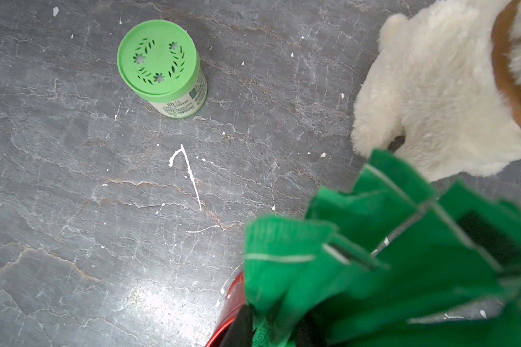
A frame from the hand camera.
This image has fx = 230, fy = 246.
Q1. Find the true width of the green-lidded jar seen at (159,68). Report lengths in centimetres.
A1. 6.6

